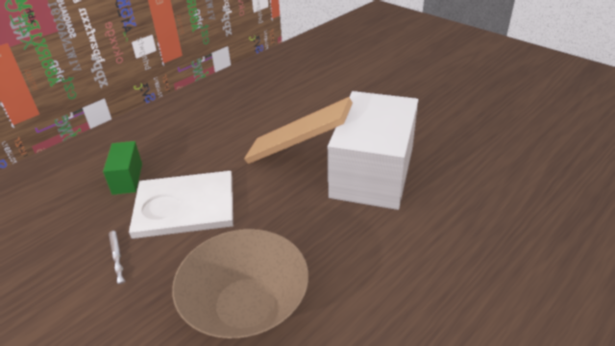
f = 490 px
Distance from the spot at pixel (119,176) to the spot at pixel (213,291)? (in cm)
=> 18 centimetres
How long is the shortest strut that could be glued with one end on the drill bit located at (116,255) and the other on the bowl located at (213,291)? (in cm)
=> 6 centimetres
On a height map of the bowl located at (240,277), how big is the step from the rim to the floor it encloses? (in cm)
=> 3 centimetres
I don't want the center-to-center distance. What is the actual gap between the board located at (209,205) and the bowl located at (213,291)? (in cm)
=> 5 centimetres
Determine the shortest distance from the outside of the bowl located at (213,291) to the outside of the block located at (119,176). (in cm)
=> 14 centimetres
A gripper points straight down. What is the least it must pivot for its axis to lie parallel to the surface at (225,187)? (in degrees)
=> 89 deg
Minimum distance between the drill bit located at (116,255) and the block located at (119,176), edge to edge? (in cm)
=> 6 centimetres
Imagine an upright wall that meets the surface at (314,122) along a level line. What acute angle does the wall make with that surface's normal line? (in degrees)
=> 32 deg
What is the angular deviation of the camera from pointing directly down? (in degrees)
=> 51 deg
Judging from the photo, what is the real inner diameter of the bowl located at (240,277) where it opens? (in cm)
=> 10 centimetres
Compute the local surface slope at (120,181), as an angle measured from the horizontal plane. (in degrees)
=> 90 deg
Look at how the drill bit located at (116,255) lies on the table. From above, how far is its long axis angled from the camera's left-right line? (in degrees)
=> 66 deg
